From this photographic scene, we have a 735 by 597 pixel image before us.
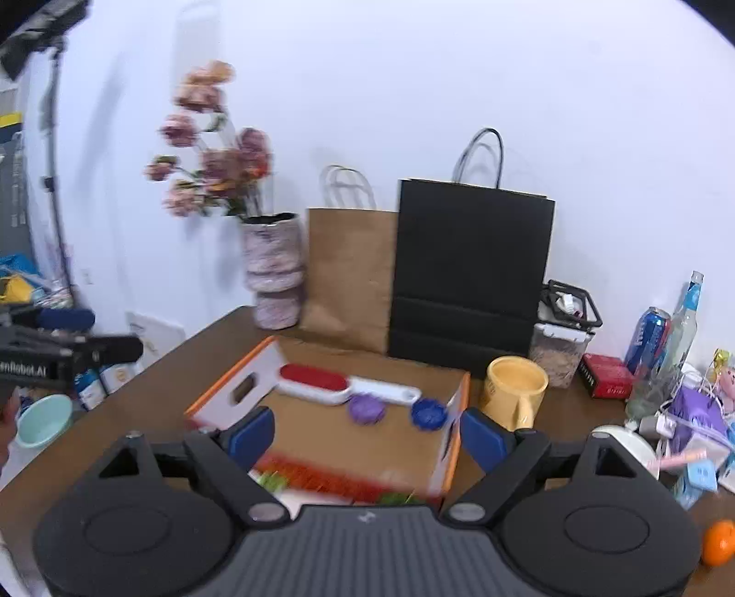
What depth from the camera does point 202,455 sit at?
0.241 feet

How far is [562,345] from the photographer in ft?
1.697

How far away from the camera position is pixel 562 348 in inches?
20.43

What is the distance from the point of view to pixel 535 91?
16.84 inches

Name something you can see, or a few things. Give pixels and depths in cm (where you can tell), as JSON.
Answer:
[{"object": "open cardboard box", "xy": [452, 444]}, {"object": "purple round disc", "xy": [366, 408], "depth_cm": 48.7}, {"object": "brown paper bag", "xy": [351, 276], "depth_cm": 65.0}, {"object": "blue round disc", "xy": [429, 414], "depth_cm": 47.6}, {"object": "orange", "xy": [718, 542]}, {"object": "red-and-white lint brush", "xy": [316, 381], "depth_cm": 52.8}]

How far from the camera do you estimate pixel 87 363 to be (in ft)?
0.468

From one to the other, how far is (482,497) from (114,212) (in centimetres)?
142.8

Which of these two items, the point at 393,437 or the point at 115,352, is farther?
the point at 393,437

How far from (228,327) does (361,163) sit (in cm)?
46.2

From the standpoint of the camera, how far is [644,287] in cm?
49.5

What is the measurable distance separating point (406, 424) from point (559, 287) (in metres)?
0.350

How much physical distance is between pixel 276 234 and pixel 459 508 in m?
0.648

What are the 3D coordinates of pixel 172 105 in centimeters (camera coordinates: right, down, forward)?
(-55.6, -63.9, 68.8)

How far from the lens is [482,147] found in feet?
1.691

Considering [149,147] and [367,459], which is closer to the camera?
[367,459]

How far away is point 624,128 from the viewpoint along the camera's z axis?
0.389 m

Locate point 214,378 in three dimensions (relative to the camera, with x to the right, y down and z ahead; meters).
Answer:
(-0.279, 0.085, 0.569)

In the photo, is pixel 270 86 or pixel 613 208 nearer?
pixel 613 208
